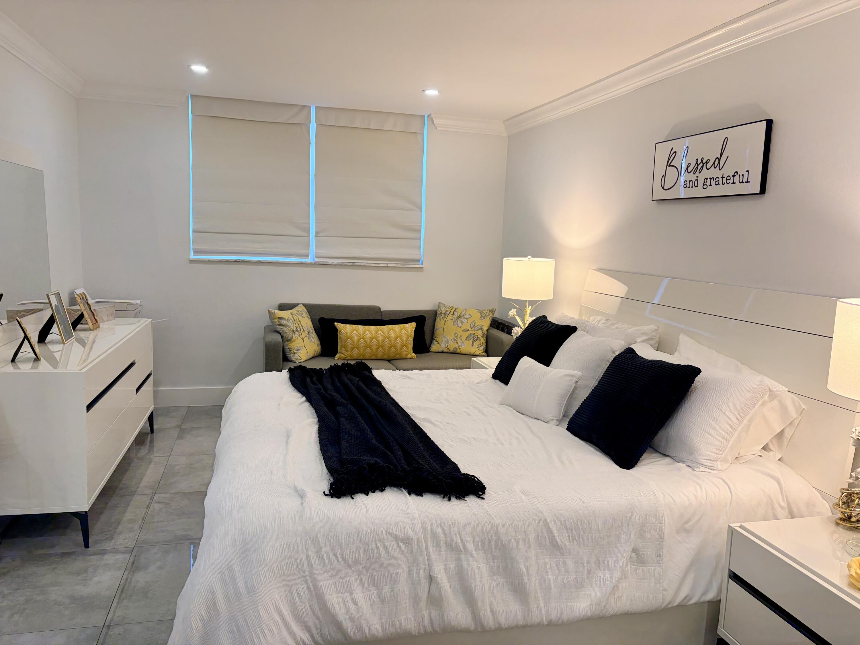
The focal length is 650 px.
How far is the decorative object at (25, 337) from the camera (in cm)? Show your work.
Opposite edges: (35, 312), (37, 359)
Real size ≈ 22.2 cm
Size in pixels = √((37 - 35)² + (359 - 312)²) = 47 px
Depth = focal length × real size / size in pixels = 650 × 22.2 / 47 = 307.0 cm
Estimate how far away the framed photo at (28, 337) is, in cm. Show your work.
Opposite edges: (38, 311), (35, 358)
Real size ≈ 22.6 cm
Size in pixels = √((38 - 35)² + (358 - 311)²) = 47 px
Depth = focal length × real size / size in pixels = 650 × 22.6 / 47 = 312.6 cm
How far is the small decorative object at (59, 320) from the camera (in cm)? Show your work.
Opposite edges: (51, 292), (69, 341)
Real size ≈ 28.9 cm
Size in pixels = √((69 - 51)² + (341 - 292)²) = 52 px
Depth = focal length × real size / size in pixels = 650 × 28.9 / 52 = 361.2 cm
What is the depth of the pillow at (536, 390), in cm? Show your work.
Opposite edges: (512, 374), (567, 400)
Real size ≈ 28.4 cm
Size in pixels = √((567 - 512)² + (400 - 374)²) = 61 px
Depth = focal length × real size / size in pixels = 650 × 28.4 / 61 = 302.6 cm
